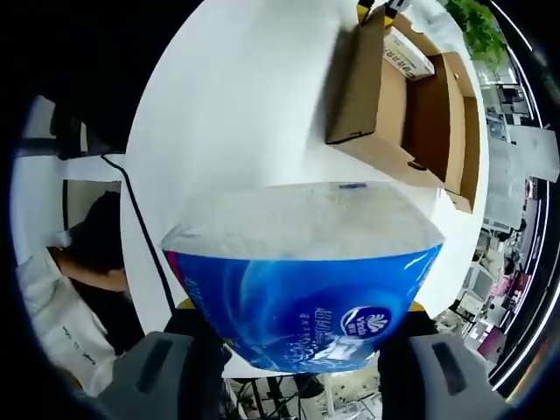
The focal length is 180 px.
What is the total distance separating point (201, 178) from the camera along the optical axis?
0.615 feet

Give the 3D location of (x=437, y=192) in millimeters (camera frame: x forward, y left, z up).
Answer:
(325, -334, 50)

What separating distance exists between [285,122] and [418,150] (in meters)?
0.22

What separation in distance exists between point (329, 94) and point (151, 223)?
284mm

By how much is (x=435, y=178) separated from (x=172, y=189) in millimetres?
320

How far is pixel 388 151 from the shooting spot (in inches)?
6.53

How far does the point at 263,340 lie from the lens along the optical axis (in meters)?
0.07

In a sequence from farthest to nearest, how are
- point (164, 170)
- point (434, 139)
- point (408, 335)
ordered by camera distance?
point (434, 139) > point (164, 170) > point (408, 335)

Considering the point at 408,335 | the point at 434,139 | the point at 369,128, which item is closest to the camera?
the point at 408,335

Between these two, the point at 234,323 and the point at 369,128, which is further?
the point at 369,128

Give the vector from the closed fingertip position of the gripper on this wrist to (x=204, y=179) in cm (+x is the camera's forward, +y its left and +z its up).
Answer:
(6.1, 10.9, 9.4)

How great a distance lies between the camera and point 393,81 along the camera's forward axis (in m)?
0.23

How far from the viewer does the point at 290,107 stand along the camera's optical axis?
0.20m

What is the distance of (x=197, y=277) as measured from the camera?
52 mm

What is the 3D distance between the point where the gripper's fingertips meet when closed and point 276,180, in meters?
0.13

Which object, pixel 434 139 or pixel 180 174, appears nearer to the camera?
pixel 180 174

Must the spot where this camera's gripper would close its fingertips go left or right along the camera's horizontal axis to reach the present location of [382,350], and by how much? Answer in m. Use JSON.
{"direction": "right", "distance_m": 0.032}

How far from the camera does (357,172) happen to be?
24.6cm

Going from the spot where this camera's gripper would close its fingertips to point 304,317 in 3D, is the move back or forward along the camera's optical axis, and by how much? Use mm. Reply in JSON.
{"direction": "back", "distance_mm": 73}

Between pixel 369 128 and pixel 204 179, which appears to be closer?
pixel 369 128

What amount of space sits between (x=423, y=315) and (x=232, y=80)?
272mm

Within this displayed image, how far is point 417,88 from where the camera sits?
0.749ft

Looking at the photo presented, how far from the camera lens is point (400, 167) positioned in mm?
198

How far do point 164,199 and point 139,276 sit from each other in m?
0.12

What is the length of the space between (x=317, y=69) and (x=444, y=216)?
1.468ft

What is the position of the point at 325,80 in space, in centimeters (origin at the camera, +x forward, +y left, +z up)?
(20.4, -4.8, 18.4)

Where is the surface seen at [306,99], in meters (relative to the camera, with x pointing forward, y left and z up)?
(0.203, -0.020, 0.147)
